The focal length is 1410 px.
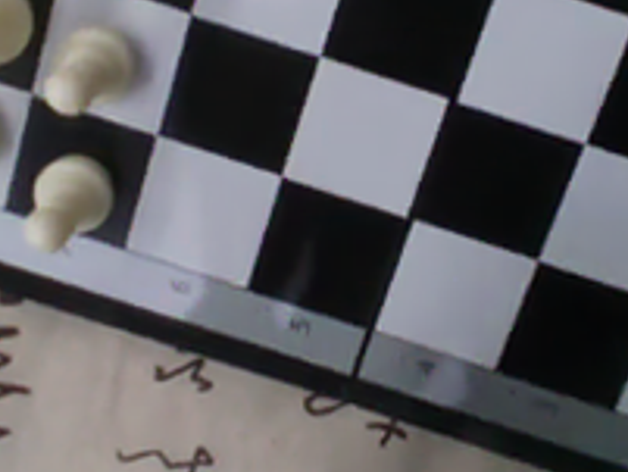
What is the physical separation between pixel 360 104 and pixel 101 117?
0.146 feet

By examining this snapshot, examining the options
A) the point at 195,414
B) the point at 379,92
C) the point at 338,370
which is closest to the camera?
the point at 379,92

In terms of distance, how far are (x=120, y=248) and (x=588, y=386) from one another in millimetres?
86

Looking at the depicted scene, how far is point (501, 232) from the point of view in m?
0.240

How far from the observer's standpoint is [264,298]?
250mm

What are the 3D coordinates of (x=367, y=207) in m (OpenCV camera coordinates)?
(0.009, -0.005, 0.241)

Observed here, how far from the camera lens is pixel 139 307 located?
0.254 m

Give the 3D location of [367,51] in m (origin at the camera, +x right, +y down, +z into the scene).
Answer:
(0.009, -0.030, 0.230)

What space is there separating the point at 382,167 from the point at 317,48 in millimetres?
23

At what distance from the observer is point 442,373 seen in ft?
0.825

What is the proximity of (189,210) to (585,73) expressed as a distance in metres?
0.072

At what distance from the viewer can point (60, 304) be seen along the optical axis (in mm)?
256

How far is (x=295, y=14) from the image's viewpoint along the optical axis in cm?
22.9

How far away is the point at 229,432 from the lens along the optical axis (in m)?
0.277

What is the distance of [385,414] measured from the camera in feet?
0.843

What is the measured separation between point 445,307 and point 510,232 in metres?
0.018

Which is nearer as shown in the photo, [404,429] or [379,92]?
[379,92]

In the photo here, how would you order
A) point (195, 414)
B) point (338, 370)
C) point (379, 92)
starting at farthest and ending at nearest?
point (195, 414) > point (338, 370) > point (379, 92)

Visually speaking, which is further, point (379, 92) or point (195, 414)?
point (195, 414)

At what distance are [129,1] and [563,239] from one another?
0.083 m

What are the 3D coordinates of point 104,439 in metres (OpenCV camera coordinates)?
(-0.041, 0.040, 0.280)

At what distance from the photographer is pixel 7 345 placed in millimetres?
272
